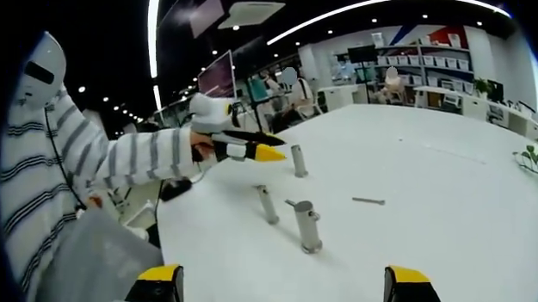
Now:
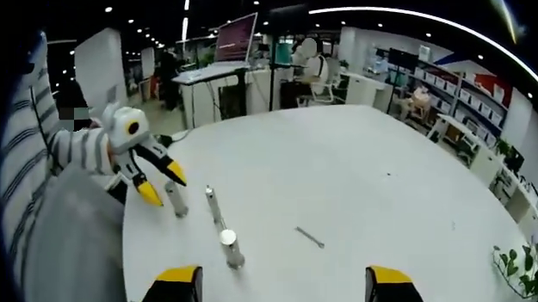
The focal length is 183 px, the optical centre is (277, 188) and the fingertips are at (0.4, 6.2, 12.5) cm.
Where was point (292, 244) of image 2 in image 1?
[357, 211]
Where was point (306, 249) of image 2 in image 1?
[370, 211]
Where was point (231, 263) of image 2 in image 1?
[308, 248]
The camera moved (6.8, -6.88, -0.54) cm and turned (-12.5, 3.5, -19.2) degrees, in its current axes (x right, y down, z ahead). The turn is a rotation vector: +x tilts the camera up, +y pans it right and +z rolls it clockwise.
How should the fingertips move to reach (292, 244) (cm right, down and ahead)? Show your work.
Same point in image 1: (357, 211)
Lens distortion: small
Corrected for the turn = (357, 211) rotated by (12.5, -3.5, 19.2) degrees = (338, 194)
Parallax in y = 194 − 244 = -50 px
Pixels from centre = 194 − 188 = 6 px
Depth = (focal length × move down − pixels from centre × move ahead) ÷ parallax = (183 × (-6.88) − 6 × (-0.54)) ÷ (-50) = (-1259.04 − (-3.24)) ÷ (-50) = -1255.8 ÷ (-50) = 25.1 cm
Right of the camera ≈ 2.1 cm
Down from the camera ≈ 8.0 cm
Offset = (right, down, depth) − fingertips = (2.1, 8.0, 25.1) − (0.4, 6.2, 12.5) = (1.7, 1.8, 12.6) cm
Is that point where the fingertips would close? no
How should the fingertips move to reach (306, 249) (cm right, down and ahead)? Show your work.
Same point in image 1: (370, 211)
Lens distortion: small
Corrected for the turn = (370, 211) rotated by (12.5, -3.5, 19.2) degrees = (349, 198)
Parallax in y = 198 − 249 = -51 px
Pixels from centre = 198 − 188 = 10 px
Depth = (focal length × move down − pixels from centre × move ahead) ÷ parallax = (183 × (-6.88) − 10 × (-0.54)) ÷ (-51) = (-1259.04 − (-5.4)) ÷ (-51) = -1253.64 ÷ (-51) = 24.6 cm
Right of the camera ≈ 4.1 cm
Down from the camera ≈ 8.6 cm
Offset = (right, down, depth) − fingertips = (4.1, 8.6, 24.6) − (0.4, 6.2, 12.5) = (3.7, 2.4, 12.1) cm
Is that point where the fingertips would close? no
